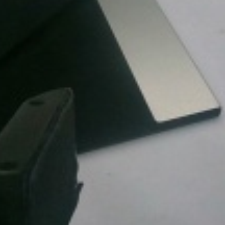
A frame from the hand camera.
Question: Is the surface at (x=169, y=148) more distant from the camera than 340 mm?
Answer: No

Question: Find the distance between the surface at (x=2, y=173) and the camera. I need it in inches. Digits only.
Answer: 3

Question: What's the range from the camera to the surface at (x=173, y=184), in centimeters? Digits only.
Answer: 17

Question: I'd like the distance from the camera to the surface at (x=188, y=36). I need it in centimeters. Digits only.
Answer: 22

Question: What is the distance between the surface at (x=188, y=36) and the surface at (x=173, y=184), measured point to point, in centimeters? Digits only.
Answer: 8

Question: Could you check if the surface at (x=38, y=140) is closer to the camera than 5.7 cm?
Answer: No

